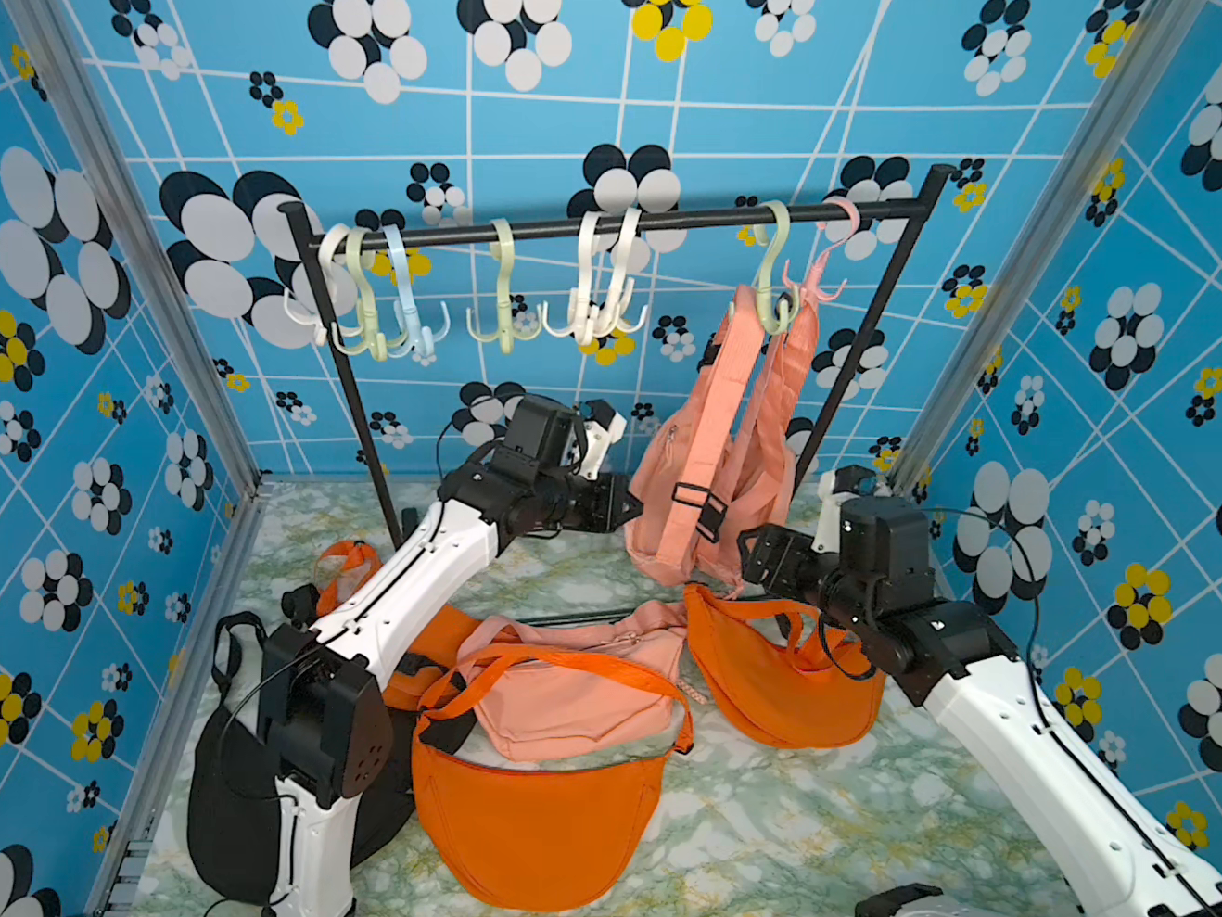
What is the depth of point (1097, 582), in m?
0.847
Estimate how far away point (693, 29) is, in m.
0.759
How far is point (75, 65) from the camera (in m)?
0.758
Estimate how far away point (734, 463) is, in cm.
88.1
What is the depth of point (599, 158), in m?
0.851
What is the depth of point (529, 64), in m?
0.787
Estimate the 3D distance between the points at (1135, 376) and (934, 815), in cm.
57.3
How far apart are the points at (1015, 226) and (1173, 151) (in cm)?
17.8
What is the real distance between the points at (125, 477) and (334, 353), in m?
0.405
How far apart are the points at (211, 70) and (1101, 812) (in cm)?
108.2
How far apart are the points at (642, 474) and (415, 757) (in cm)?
49.0
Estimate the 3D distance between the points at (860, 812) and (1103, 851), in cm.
47.5
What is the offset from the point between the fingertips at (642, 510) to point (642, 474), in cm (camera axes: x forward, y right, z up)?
14.6, 2.4, 5.8
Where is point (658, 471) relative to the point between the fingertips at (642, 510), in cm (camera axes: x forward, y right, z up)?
15.8, 4.8, 6.3
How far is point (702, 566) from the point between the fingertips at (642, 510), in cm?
23.5
